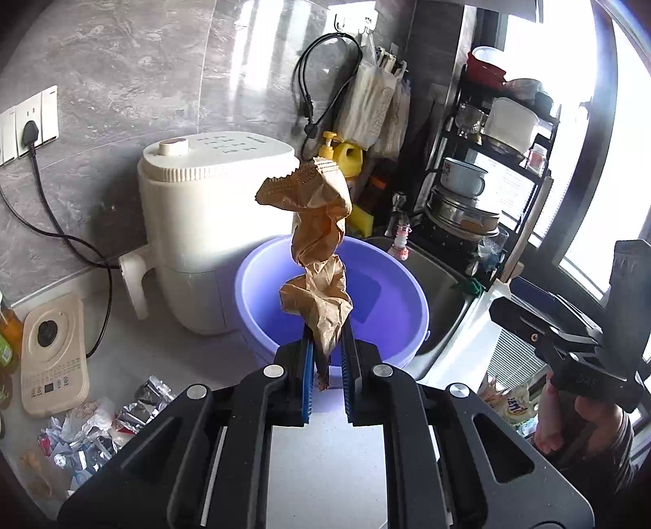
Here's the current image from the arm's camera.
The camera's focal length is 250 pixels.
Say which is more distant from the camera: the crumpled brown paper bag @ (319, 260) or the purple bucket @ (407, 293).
The purple bucket is further.
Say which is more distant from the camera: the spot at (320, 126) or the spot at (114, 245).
The spot at (320, 126) is further.
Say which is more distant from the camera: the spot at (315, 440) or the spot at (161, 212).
The spot at (315, 440) is further.
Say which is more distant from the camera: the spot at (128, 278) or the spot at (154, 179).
The spot at (128, 278) is further.
